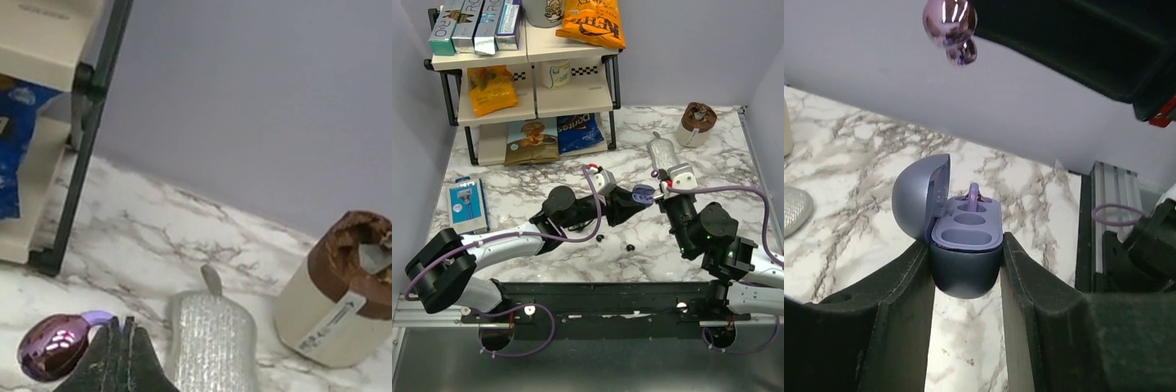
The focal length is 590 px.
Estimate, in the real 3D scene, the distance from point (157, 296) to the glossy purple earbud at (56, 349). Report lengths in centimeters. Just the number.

48.7

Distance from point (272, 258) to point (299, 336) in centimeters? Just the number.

14.5

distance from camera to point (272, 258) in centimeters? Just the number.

72.7

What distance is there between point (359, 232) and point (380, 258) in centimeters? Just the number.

3.2

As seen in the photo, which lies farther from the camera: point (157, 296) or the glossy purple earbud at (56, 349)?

point (157, 296)

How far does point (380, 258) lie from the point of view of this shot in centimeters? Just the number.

58.6

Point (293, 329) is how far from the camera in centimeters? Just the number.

60.5

